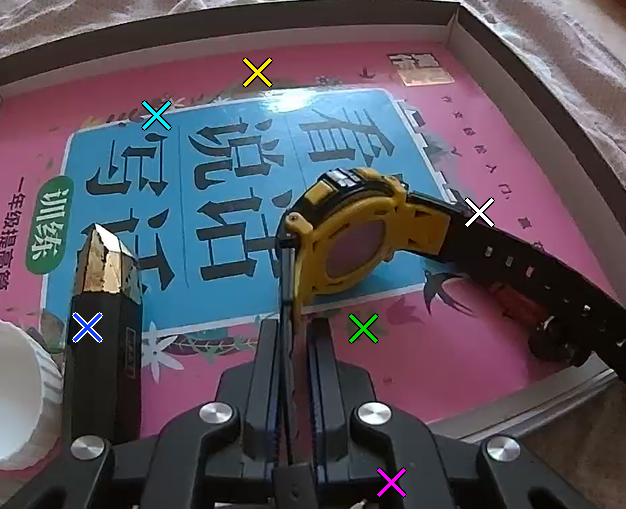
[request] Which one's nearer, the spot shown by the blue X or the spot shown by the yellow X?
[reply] The spot shown by the blue X.
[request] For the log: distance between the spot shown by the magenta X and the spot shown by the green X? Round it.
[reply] 0.07 m.
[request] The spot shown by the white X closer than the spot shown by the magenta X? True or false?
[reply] False.
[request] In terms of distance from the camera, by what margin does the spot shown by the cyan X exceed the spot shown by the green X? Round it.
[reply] 0.05 m.
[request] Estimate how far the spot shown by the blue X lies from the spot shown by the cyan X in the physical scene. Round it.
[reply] 0.12 m.
